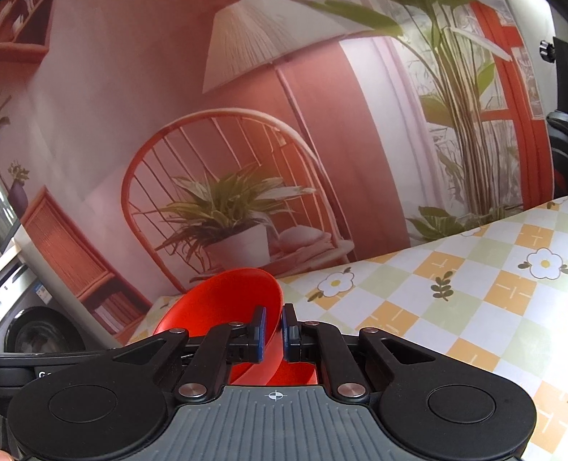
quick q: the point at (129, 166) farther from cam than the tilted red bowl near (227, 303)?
yes
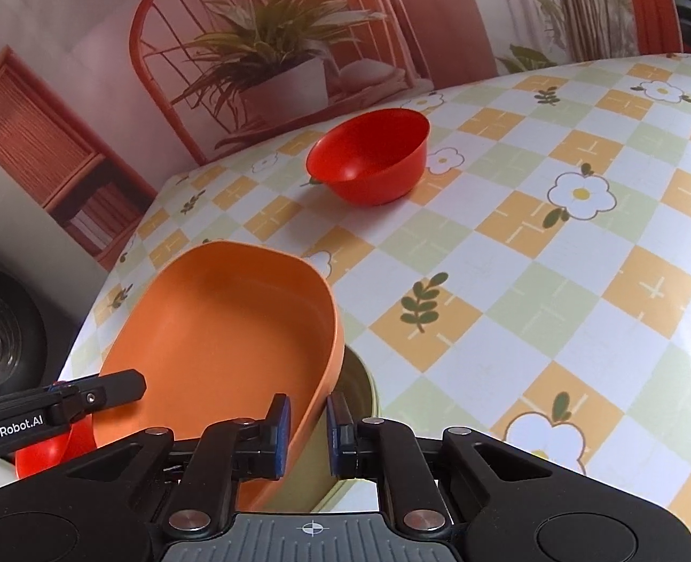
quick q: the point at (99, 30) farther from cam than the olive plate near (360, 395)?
yes
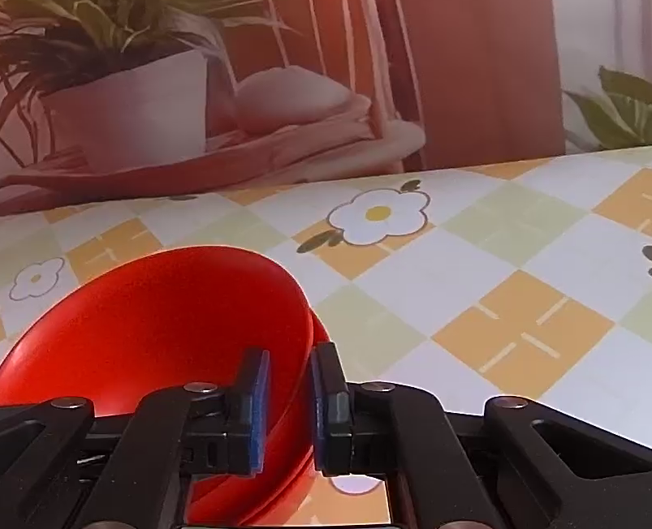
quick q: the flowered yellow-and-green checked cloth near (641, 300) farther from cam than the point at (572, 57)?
no
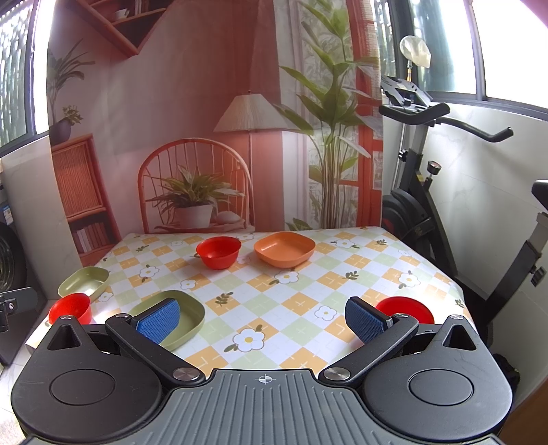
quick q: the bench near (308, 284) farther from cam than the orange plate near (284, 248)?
no
